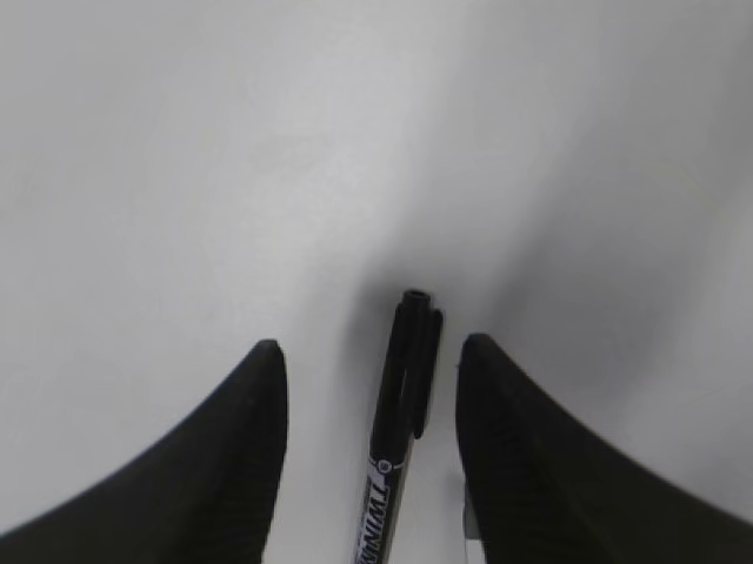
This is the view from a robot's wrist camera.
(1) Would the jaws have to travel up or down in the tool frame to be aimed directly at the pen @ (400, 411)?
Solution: down
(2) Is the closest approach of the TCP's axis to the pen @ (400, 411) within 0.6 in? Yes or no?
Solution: no
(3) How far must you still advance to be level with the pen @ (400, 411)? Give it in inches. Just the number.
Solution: 1.0
